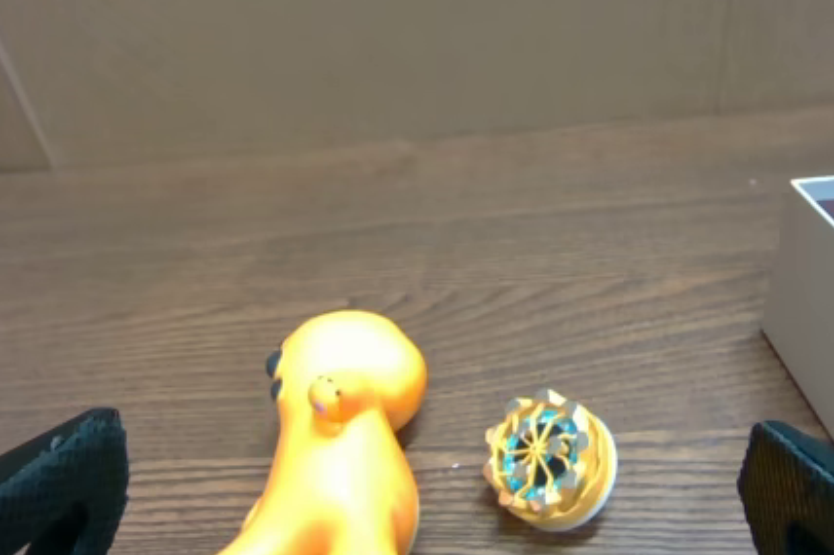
Q1. Is the small round gold toy @ (550, 468) narrow enough to fit in a gripper that opens to 9 centimeters?
A1. yes

Q2. Pretend the robot grabs the orange dinosaur toy @ (334, 515) and brings it to the small round gold toy @ (550, 468). Does the gripper carry it left or right in the frame?
A2. right

